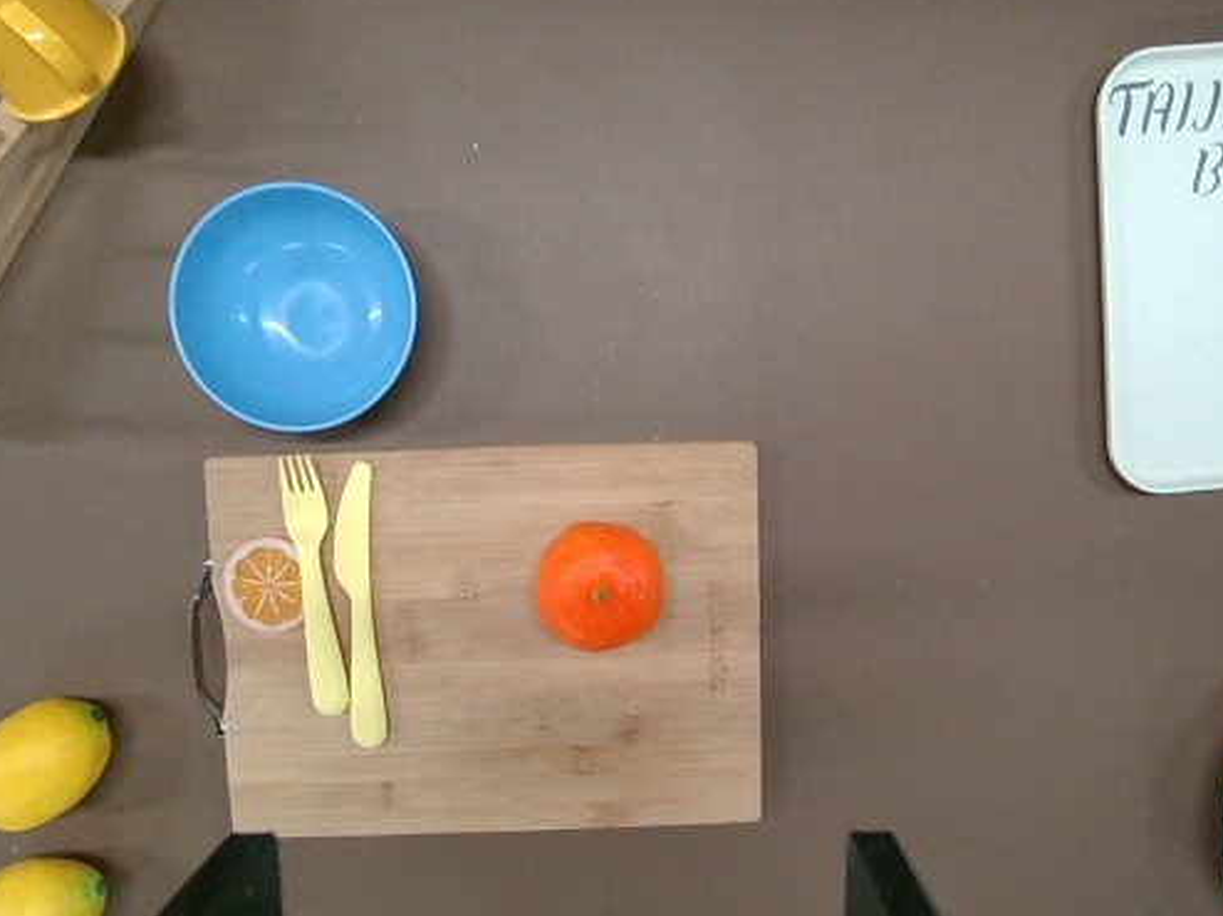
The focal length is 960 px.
Judging by the image, how wide do you think the blue bowl at x=290, y=293 is?
13.6cm
open gripper how much for the orange at x=600, y=573?
7.0cm
What's the range from the camera to the blue bowl at x=290, y=293?
55.7cm
Give me the depth of the orange at x=600, y=573.
52.1cm
